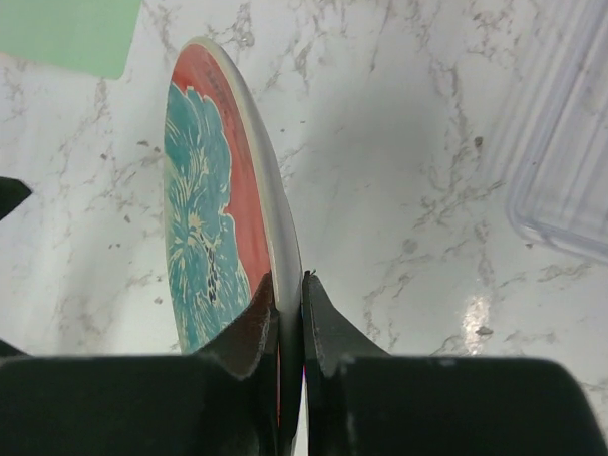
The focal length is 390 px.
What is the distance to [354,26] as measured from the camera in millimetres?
377

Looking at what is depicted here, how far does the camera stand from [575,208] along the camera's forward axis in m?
0.317

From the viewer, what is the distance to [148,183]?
17.75 inches

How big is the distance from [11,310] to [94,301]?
15.1cm

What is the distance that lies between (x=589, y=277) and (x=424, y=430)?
358mm

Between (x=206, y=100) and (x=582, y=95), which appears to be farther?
(x=582, y=95)

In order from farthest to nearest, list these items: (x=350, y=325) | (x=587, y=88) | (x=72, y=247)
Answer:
(x=72, y=247) → (x=587, y=88) → (x=350, y=325)

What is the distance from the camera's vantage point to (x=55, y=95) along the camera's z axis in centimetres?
50.1

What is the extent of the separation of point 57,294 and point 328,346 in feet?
1.730

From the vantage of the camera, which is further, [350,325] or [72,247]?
[72,247]

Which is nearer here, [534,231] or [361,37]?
[534,231]

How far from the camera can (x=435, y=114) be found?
0.353 meters

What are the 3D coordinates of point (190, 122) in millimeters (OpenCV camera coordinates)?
(-62, -58, 213)

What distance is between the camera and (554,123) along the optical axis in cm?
32.3

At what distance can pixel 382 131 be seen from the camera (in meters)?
0.367

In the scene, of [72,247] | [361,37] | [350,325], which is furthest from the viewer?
[72,247]

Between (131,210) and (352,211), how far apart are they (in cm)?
26.3

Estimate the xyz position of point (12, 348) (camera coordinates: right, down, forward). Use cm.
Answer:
(-39.4, 16.3, 51.8)

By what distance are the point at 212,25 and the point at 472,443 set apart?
1.569 feet

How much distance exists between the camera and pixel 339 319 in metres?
0.098

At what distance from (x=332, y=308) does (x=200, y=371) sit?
75 millimetres

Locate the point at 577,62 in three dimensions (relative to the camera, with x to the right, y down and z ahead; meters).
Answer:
(0.222, -0.135, 0.319)

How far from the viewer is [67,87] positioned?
0.495 metres
